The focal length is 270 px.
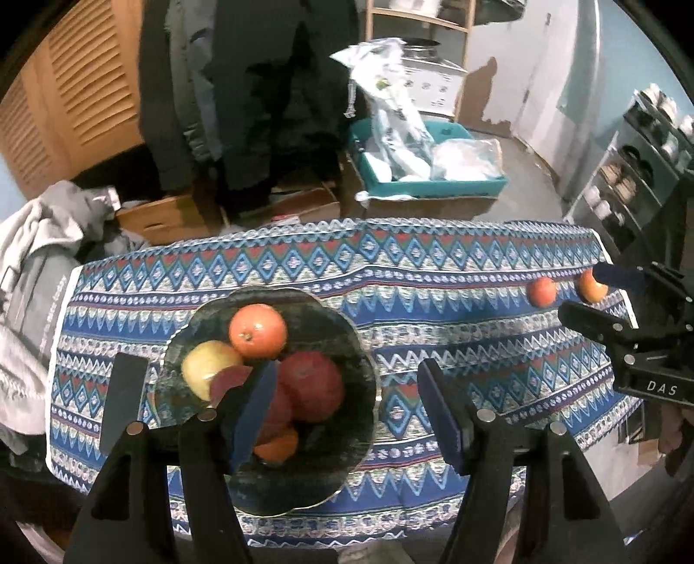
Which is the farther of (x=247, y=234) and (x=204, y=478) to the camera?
(x=247, y=234)

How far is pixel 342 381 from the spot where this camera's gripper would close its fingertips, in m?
0.12

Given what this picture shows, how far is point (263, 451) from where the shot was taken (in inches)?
8.10

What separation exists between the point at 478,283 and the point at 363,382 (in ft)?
0.76

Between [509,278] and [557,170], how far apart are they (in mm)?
1582

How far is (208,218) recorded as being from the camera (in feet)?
2.43

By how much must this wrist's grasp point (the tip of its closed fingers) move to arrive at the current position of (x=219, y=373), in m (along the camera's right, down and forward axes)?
(-0.103, 0.032, 0.063)

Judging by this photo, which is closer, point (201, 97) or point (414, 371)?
point (414, 371)

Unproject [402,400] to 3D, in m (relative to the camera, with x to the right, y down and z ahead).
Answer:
(0.057, 0.108, 0.247)

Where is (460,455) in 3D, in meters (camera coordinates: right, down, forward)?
(0.034, 0.048, 0.062)

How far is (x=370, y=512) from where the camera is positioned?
0.20 m

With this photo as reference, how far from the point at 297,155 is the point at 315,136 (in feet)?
0.23

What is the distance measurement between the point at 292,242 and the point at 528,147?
6.189 feet

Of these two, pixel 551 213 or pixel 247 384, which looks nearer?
pixel 247 384

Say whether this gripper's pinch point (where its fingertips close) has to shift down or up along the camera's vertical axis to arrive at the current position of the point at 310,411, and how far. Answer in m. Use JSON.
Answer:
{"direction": "down", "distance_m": 0.070}

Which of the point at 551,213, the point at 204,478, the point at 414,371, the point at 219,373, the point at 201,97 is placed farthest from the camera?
the point at 551,213

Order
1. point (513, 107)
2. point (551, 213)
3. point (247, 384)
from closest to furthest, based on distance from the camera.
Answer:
point (247, 384)
point (551, 213)
point (513, 107)

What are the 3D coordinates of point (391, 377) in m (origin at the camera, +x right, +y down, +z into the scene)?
(0.047, 0.087, 0.261)

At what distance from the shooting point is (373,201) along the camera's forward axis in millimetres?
504

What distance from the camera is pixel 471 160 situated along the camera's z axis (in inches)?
20.39

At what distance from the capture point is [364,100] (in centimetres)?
46.5

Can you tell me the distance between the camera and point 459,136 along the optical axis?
0.62 m

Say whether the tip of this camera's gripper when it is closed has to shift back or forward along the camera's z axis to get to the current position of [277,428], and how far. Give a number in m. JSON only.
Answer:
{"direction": "forward", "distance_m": 0.056}

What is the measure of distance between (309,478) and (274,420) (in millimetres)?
101

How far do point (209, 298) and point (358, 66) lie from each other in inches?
18.09

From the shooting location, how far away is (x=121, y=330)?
0.29 metres

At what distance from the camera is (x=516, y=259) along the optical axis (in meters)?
0.37
